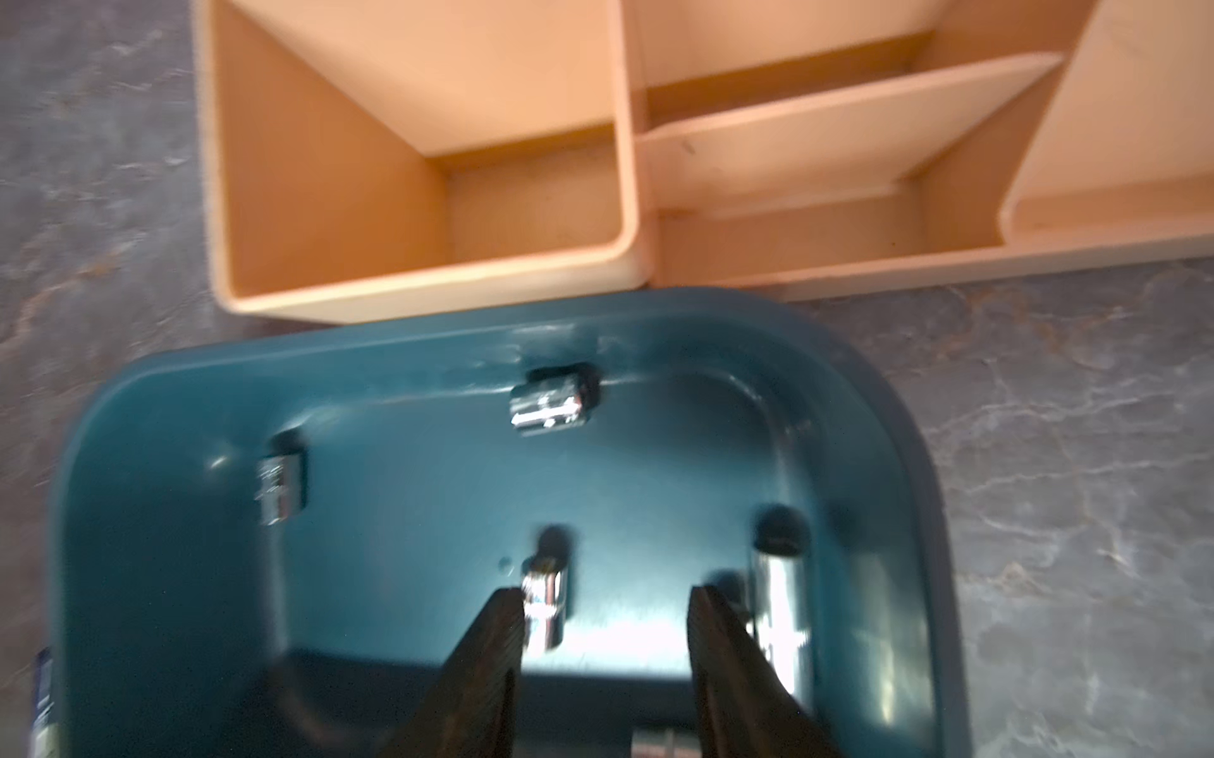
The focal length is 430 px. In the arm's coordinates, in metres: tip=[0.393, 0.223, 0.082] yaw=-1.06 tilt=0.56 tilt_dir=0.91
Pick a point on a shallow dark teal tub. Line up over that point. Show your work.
Shallow dark teal tub: pixel (242, 638)
Going straight down, the gripper lands at: (641, 528)
Error right in the image ≈ -0.165 m
Error up in the image ≈ -0.051 m
Image right, in the arm's axes = (cos(yaw), sin(yaw)) = (cos(-1.06), sin(-1.06)) = (0.489, -0.872)
Image up, in the arm's axes = (-sin(yaw), cos(yaw)) = (0.872, 0.489)
Move = error right × image right + error up × image up = -0.165 × (0.489, -0.872) + (-0.051) × (0.872, 0.489) = (-0.125, 0.119) m
Target = tip + move = (0.393, 0.223) + (-0.125, 0.119) = (0.268, 0.342) m
Length of the move = √((-0.125)² + 0.119²) = 0.173 m
Lined up before moving (within 0.02 m)? 0.173 ≥ 0.02, so no
